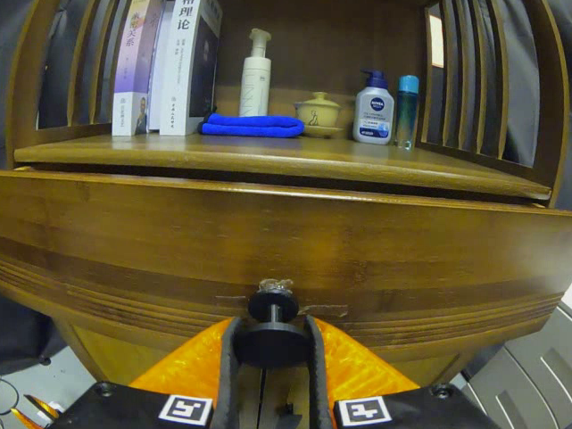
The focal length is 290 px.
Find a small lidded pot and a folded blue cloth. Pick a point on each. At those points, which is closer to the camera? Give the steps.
Small lidded pot: pixel (320, 112), depth ≈ 42.3 cm
Folded blue cloth: pixel (252, 126), depth ≈ 36.7 cm
Compare the depths: 36.7 < 42.3
Closer to the camera: folded blue cloth
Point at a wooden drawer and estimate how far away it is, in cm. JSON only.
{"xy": [274, 241], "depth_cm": 14.0}
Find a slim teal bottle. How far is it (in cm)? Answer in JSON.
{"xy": [408, 109], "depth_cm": 42.4}
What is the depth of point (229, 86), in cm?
49.3
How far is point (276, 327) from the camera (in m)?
0.115
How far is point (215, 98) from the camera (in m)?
0.497
